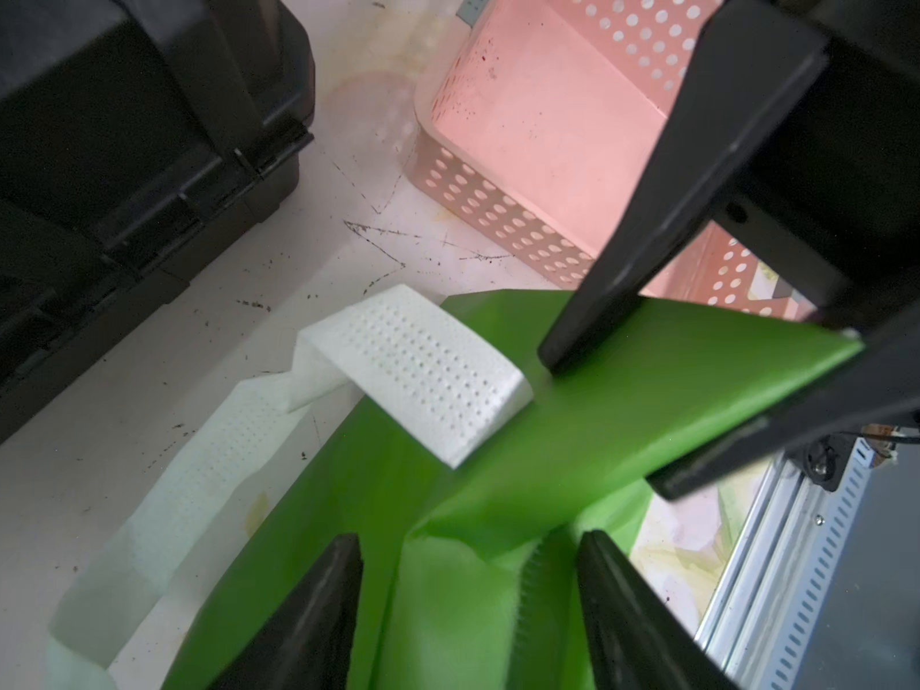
Input: In the picture, is the black toolbox located at (117, 121) further left or further right than the pink perforated basket located at (547, 89)?
Output: left
Input: In the wrist camera image, does the black toolbox located at (117, 121) need to be moved right or left to be at the bag located at (470, 535)?
Output: right
Input: Where the black toolbox located at (117, 121) is the reference, is the white strap handle located at (432, 372) right or left of it in the photo?
Output: right
Input: The pink perforated basket located at (547, 89) stays put while the white strap handle located at (432, 372) is moved to it. Is that move closer to the camera or farther from the camera?
Output: farther
Input: With the pink perforated basket located at (547, 89) as the destination, does the black toolbox located at (117, 121) travel closer to the camera or farther from the camera?
Output: farther
Input: To be placed on the white strap handle located at (432, 372), does the pink perforated basket located at (547, 89) have to go down or up in the frame?
Output: down
